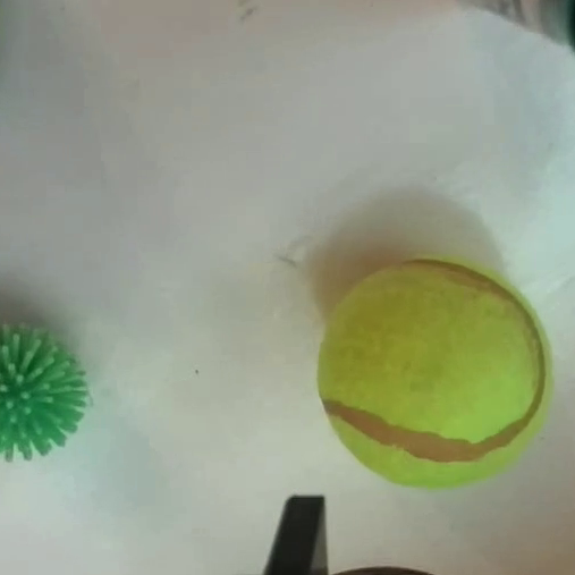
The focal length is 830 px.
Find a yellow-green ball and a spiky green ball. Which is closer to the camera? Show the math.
Yellow-green ball: at (433, 379), depth ≈ 19.3 cm
Spiky green ball: at (10, 385), depth ≈ 22.2 cm
Depths: 19.3 < 22.2
Closer: yellow-green ball
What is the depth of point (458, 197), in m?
0.23
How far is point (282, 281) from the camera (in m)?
0.24
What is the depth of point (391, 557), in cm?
29.5
